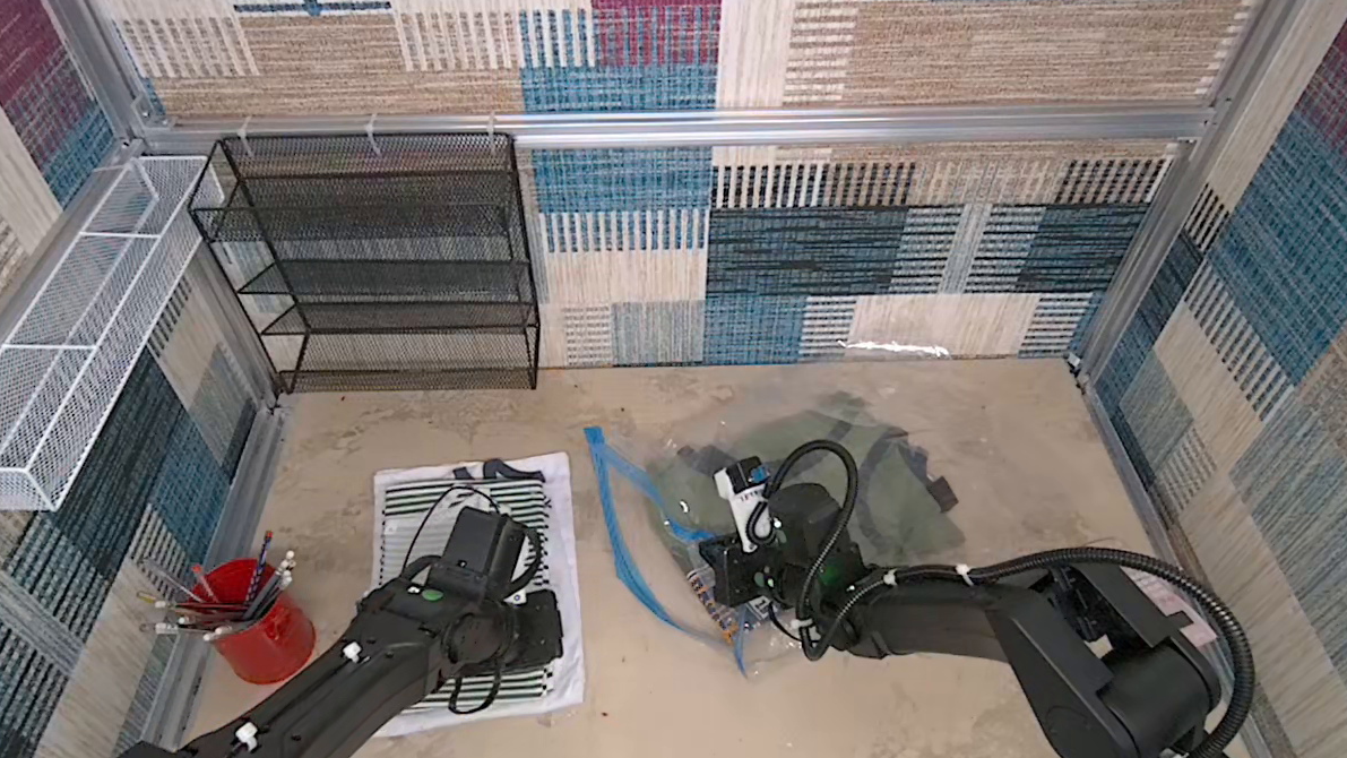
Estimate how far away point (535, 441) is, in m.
1.164
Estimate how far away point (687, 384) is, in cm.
122.8
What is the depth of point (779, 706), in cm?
92.1
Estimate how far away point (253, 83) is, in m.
0.923
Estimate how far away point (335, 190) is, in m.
1.044
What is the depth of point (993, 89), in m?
0.954
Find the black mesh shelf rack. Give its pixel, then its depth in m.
(354, 261), 1.122 m
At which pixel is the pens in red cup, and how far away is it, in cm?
(209, 614), 88.5 cm
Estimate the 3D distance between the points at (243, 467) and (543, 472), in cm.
44.2
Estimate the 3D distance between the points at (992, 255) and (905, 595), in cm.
63.8
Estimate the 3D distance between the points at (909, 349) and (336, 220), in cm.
80.0
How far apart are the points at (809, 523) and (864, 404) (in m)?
0.453
